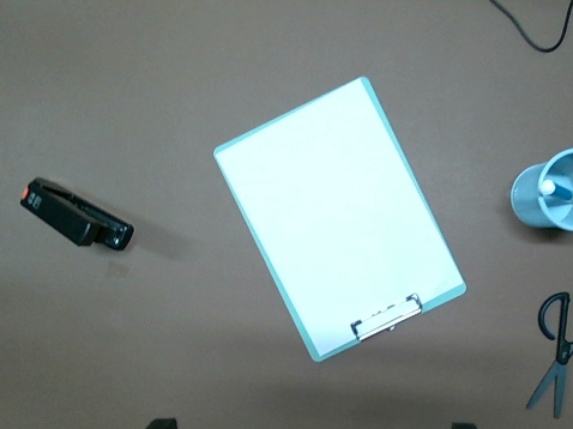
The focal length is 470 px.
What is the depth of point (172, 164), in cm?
60.5
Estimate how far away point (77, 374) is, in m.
0.619
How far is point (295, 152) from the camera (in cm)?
59.9
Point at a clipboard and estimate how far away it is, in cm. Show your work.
Location: (320, 179)
Opposite edges: (288, 113), (392, 327)
Span in pixels = √((392 − 288)² + (327 − 113)²) = 238 px
Real span ≈ 30.7 cm
Distance = focal length × real span / span in pixels = 470 × 30.7 / 238 = 60.6 cm
